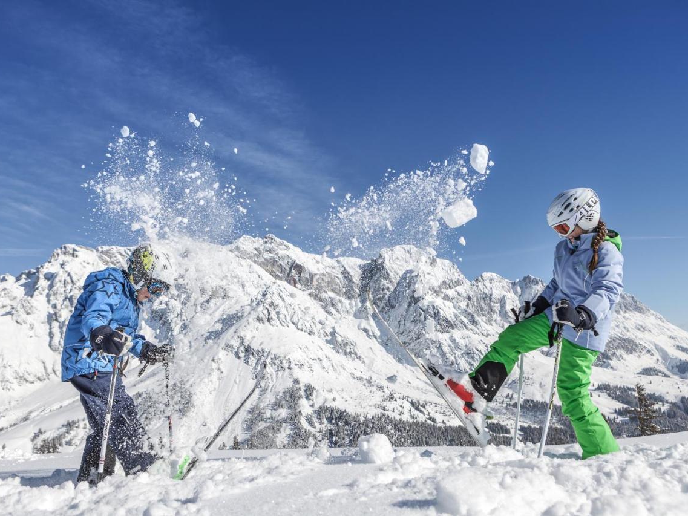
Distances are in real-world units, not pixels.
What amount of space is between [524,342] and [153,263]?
4538mm

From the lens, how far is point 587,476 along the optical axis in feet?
8.07

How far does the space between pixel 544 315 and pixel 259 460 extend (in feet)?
11.1

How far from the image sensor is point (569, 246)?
4798 millimetres

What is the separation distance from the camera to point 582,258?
4536mm

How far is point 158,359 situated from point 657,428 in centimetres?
2967

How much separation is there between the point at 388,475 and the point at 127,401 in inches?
129

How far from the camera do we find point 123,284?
4992mm

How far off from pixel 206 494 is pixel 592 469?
2487mm

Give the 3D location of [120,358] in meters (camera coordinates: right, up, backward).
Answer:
(-2.47, -1.11, -4.83)

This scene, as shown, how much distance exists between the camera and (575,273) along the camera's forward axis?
4642 millimetres

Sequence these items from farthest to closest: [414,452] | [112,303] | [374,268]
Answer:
[374,268] > [112,303] > [414,452]

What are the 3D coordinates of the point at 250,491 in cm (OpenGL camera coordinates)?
(-65, -164, -304)

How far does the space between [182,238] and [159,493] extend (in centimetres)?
3239

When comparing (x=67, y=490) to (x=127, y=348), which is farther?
(x=127, y=348)

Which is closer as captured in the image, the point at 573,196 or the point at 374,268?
the point at 573,196

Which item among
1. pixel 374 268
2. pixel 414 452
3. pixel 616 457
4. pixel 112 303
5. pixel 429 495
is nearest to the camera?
pixel 429 495

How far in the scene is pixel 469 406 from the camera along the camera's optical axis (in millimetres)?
4727

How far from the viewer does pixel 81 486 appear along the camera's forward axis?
11.2ft

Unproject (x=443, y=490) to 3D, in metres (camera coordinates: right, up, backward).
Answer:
(0.53, -1.22, -2.26)

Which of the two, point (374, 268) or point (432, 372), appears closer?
point (432, 372)

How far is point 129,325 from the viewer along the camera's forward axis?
516 centimetres

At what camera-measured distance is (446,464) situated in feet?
10.9
